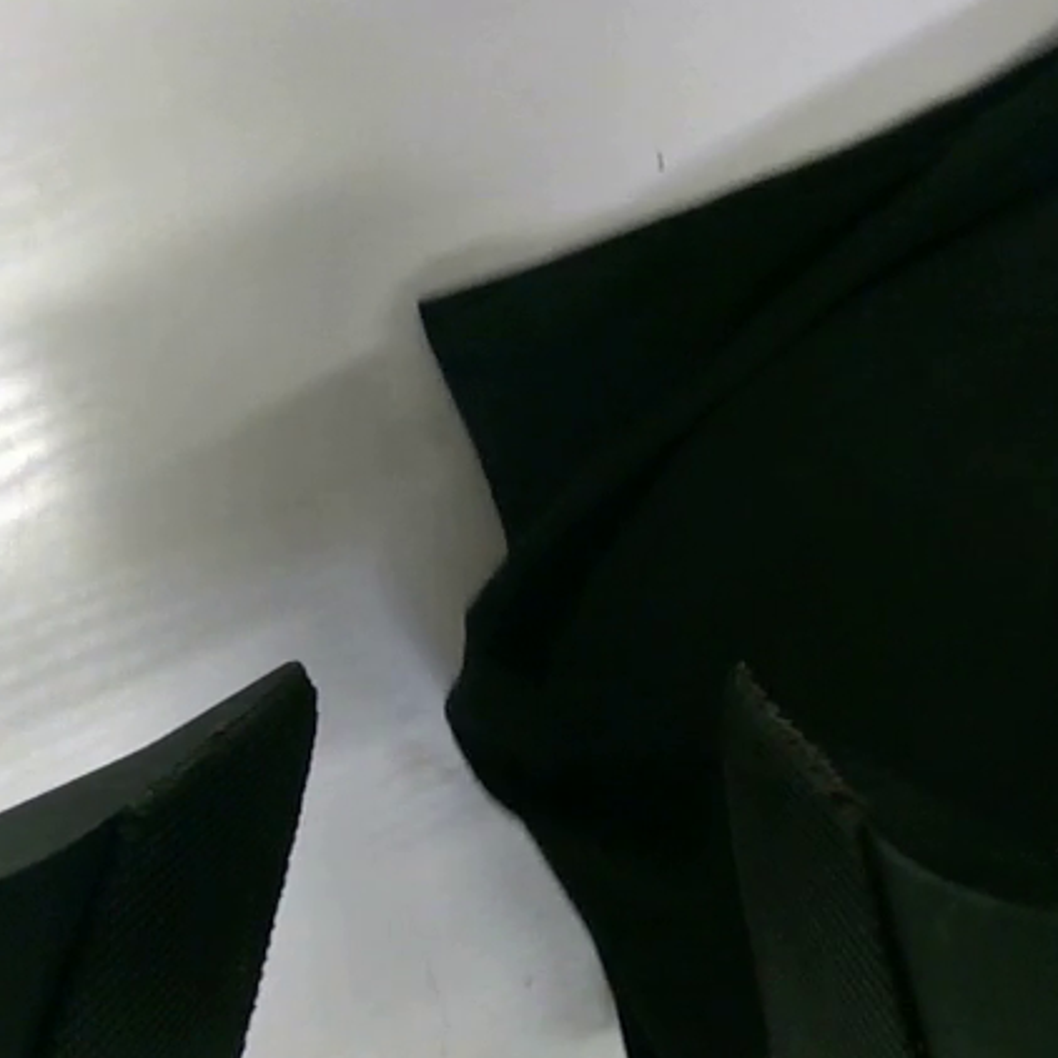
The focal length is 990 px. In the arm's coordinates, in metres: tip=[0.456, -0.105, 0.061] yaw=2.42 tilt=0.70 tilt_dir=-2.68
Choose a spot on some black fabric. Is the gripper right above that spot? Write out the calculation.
Black fabric: pixel (956, 427)
Spot straight below the gripper: (464, 618)
Error right in the picture ≈ 0.103 m
Error up in the picture ≈ 0.032 m
Picture right, in the arm's axes = (cos(yaw), sin(yaw)) = (cos(2.42), sin(2.42)) = (-0.751, 0.661)
Picture up, in the arm's axes = (-sin(yaw), cos(yaw)) = (-0.661, -0.751)
Move = error right × picture right + error up × picture up = 0.103 × (-0.751, 0.661) + 0.032 × (-0.661, -0.751) = (-0.099, 0.044) m
New position = tip + move = (0.456, -0.105) + (-0.099, 0.044) = (0.357, -0.061) m
Distance to move = √((-0.099)² + 0.044²) = 0.108 m
Lined up (within 0.02 m)? 0.108 ≥ 0.02, so no
